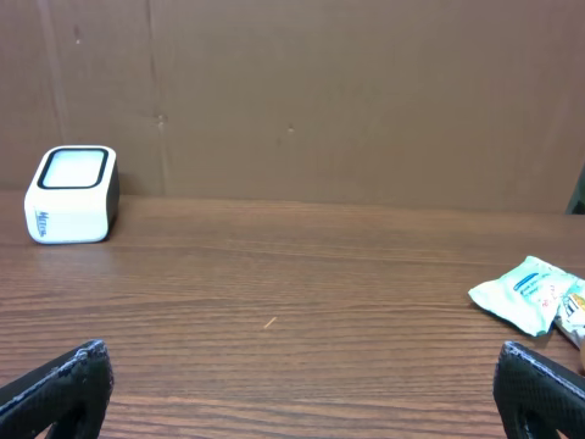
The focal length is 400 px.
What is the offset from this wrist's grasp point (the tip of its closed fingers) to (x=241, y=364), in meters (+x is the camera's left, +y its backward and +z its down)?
(0.044, -0.238, 0.087)

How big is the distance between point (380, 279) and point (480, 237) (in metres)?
0.21

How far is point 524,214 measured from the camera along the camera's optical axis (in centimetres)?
65.1

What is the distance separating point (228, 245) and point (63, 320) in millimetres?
200

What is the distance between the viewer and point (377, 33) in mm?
553

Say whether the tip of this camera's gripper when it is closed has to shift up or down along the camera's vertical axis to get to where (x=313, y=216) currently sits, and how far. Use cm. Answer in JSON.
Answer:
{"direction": "up", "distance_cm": 3.9}

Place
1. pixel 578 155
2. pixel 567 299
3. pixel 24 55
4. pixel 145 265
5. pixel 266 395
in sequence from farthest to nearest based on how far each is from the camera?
pixel 578 155 → pixel 24 55 → pixel 145 265 → pixel 567 299 → pixel 266 395

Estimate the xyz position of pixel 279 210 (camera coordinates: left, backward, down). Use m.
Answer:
(0.019, -0.616, -0.014)

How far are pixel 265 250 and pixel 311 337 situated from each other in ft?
0.53

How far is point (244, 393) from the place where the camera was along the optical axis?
1.003 ft

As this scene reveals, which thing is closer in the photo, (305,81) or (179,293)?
(179,293)

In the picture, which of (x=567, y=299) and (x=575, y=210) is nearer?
(x=567, y=299)

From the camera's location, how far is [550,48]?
563 mm

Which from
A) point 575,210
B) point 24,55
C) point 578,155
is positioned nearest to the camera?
point 24,55

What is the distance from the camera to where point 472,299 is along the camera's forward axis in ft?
1.41

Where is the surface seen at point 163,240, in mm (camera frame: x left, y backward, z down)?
(165, -512, 27)

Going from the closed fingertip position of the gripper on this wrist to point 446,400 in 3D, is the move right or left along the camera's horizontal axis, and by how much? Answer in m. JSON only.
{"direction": "right", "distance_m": 0.120}

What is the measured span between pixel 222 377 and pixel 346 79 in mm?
444

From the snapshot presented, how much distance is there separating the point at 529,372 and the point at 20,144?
727mm

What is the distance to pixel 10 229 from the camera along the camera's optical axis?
51.9cm

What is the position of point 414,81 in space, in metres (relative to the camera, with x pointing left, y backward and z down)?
(-0.182, -0.580, -0.205)

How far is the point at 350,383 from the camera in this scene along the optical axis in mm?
318

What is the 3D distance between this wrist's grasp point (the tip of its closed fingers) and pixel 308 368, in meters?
0.25

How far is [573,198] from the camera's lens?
0.68m

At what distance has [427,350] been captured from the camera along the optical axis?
355 millimetres

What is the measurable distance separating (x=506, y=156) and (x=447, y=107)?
13.5 cm

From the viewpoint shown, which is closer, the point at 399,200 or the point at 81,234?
the point at 81,234
